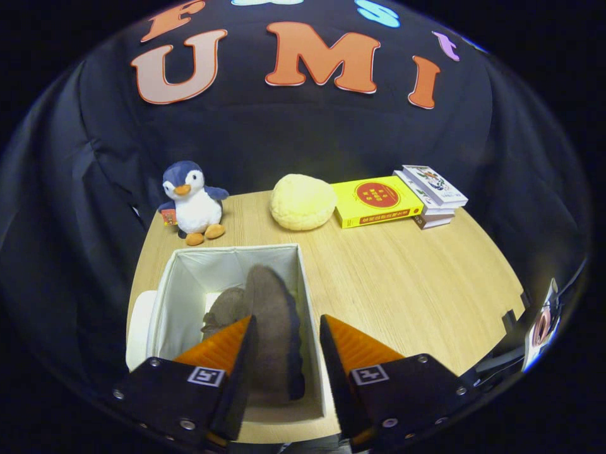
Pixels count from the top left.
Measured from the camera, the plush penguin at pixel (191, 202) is 42 cm away.
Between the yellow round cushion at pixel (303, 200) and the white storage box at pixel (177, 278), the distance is 32 cm.
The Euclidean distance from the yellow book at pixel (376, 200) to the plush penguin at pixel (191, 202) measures 49 cm.
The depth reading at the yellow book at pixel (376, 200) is 57 cm.
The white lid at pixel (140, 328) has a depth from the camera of 28 cm.
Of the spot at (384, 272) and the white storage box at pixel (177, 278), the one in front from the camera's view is the white storage box at pixel (177, 278).
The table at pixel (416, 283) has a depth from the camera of 42 cm.
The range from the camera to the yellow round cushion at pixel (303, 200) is 47 cm.
